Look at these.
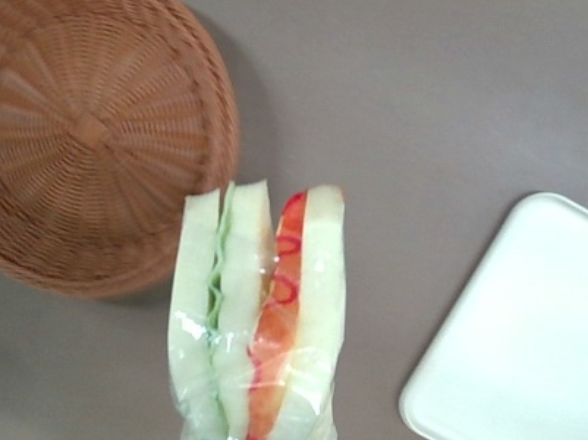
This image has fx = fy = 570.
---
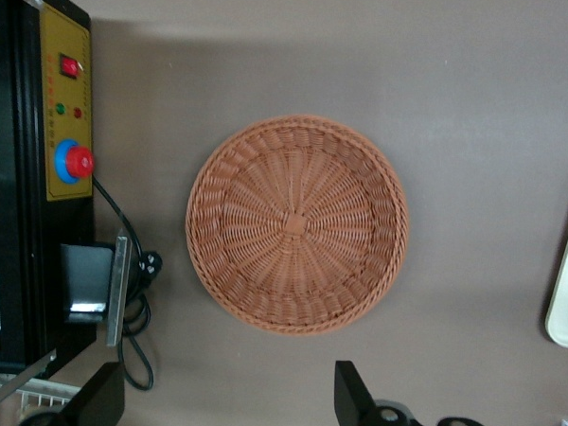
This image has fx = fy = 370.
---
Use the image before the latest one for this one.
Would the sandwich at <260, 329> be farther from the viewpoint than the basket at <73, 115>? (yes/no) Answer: no
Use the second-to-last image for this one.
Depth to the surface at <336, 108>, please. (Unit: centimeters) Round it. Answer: 52 centimeters
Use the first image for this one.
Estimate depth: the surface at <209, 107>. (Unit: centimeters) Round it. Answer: 51 centimeters
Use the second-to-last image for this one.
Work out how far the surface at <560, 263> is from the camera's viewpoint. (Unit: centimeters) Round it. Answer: 51 centimeters
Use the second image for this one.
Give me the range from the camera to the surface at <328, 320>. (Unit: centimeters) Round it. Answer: 49 centimeters
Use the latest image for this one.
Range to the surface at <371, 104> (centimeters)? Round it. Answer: 51 centimeters
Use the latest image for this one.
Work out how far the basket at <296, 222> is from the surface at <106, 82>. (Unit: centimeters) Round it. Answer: 34 centimeters
